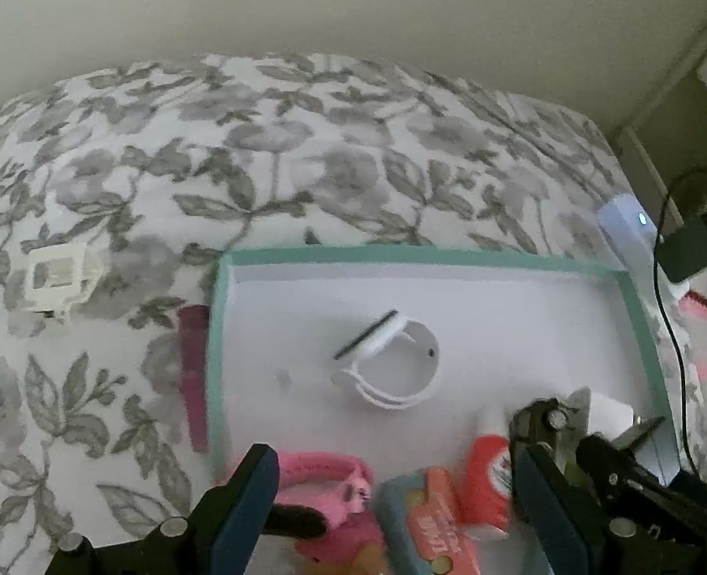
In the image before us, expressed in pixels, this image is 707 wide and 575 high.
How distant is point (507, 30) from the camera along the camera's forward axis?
37.1 cm

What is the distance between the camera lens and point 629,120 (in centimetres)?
44.7

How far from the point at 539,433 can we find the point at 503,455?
0.02 meters

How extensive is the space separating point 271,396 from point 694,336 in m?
0.42

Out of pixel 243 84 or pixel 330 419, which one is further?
pixel 243 84

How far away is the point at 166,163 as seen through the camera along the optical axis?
0.26 meters

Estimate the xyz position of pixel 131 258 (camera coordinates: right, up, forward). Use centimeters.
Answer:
(-14.7, 2.4, 22.5)

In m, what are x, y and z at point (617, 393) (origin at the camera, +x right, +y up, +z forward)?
(0.194, -0.072, 0.227)

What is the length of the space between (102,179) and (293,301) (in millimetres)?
196

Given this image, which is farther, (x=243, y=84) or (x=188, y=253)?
(x=243, y=84)

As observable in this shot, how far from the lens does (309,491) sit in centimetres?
16.7

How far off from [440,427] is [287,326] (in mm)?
104

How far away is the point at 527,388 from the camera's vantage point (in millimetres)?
218

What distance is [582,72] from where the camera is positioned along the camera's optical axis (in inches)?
15.84

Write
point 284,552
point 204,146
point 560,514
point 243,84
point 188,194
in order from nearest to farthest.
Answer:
1. point 560,514
2. point 284,552
3. point 188,194
4. point 204,146
5. point 243,84

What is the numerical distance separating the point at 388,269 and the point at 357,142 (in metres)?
0.13

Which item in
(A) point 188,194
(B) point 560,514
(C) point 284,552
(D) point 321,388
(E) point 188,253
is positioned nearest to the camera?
(B) point 560,514

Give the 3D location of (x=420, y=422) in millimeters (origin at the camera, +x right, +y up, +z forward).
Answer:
(36, -74, 199)

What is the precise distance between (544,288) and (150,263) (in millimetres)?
274

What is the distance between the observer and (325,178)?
27.1 centimetres

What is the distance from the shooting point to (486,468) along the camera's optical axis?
0.17 m

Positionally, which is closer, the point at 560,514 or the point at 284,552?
the point at 560,514

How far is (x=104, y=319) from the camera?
20.3 cm
